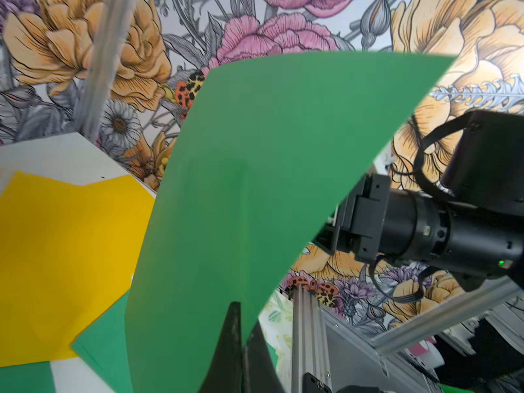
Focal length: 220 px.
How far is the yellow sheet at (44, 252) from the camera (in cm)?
35.8
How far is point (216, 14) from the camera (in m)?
0.445
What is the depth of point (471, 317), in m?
0.539
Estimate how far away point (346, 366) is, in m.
0.545
